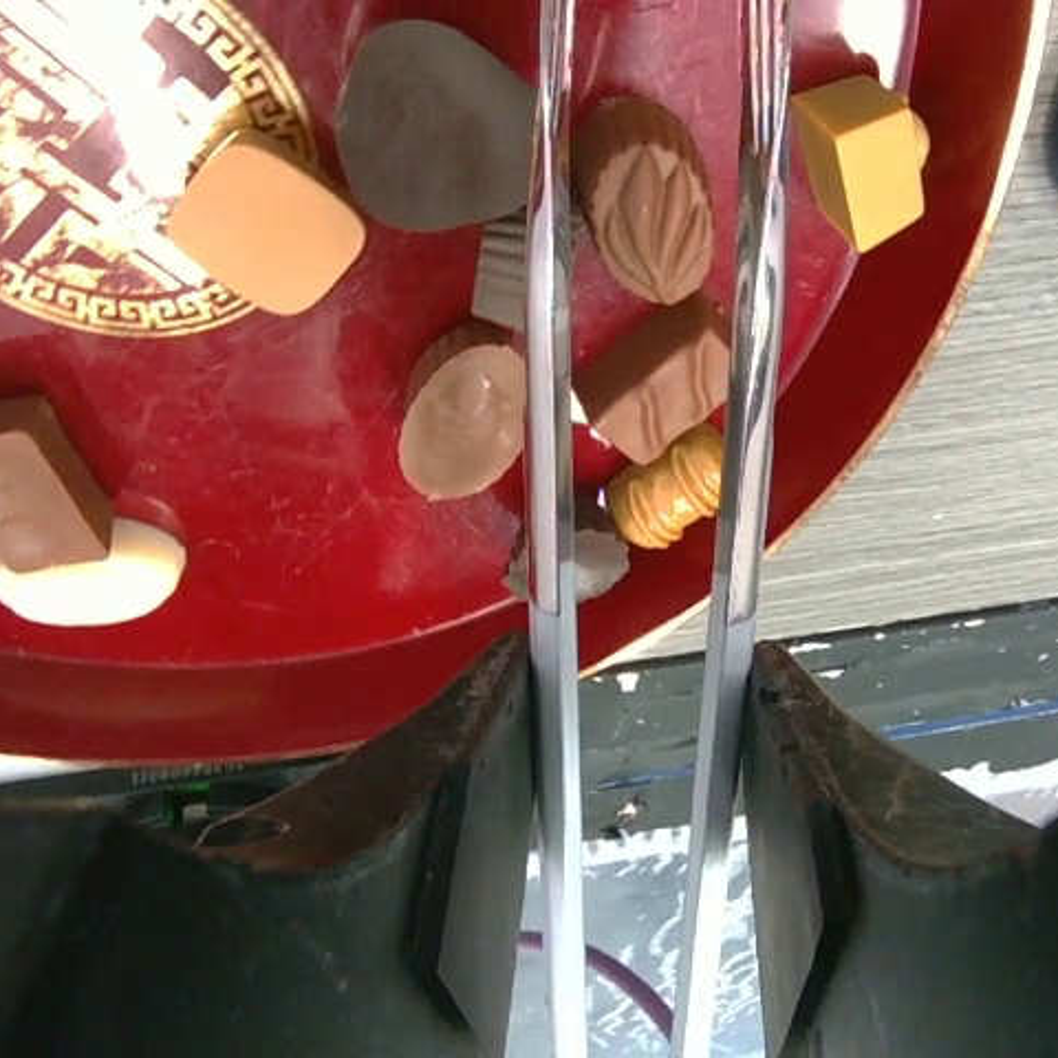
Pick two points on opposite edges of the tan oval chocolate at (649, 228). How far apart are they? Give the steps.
Real size ≈ 3.5 cm
Edge pixels: (624, 100), (664, 303)
Size in pixels = √((664 − 624)² + (303 − 100)²) = 207 px
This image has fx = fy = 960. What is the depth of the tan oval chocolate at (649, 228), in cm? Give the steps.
Depth = focal length × real size / size in pixels = 960 × 3.5 / 207 = 16.2 cm
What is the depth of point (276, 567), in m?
0.233
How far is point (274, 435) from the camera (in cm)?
20.4
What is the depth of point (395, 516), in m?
0.227
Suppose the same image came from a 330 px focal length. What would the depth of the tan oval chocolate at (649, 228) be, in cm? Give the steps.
Depth = focal length × real size / size in pixels = 330 × 3.5 / 207 = 5.6 cm
